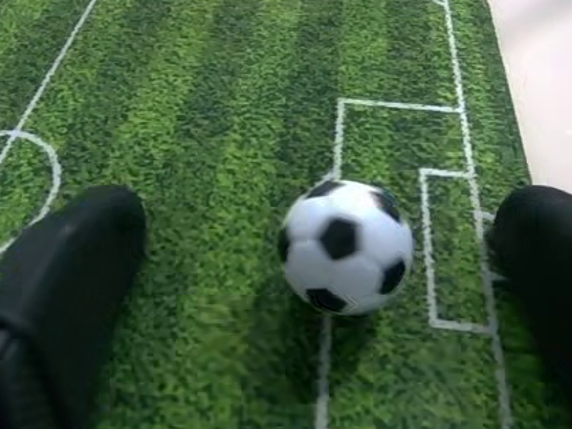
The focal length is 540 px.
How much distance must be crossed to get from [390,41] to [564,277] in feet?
0.305

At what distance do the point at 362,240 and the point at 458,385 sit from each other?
32 millimetres

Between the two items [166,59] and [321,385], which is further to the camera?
[166,59]

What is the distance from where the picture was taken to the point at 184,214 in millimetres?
119

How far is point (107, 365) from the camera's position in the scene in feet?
0.325

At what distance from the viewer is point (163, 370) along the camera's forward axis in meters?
0.098

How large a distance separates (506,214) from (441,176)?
2.3 cm

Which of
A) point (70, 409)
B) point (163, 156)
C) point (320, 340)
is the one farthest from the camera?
point (163, 156)

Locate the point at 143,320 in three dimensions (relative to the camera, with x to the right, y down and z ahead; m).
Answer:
(-0.027, 0.020, 0.104)

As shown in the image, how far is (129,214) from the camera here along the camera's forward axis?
0.100m

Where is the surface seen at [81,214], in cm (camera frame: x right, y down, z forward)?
(-3.3, 0.0, 8.8)

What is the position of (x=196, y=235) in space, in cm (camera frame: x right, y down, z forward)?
(-1.9, 0.4, 11.5)

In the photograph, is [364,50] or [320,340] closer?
[320,340]

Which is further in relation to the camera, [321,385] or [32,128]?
[32,128]

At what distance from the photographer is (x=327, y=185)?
0.309 feet

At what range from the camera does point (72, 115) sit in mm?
140

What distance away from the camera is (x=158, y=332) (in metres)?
0.102

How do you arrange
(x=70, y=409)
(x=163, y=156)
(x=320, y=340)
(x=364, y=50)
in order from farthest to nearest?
(x=364, y=50) > (x=163, y=156) > (x=320, y=340) > (x=70, y=409)

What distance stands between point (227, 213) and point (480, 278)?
0.054 metres

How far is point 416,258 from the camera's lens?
109 millimetres

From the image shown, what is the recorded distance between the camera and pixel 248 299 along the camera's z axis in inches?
4.15

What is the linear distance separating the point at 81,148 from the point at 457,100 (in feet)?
0.313

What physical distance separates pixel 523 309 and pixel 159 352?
68mm
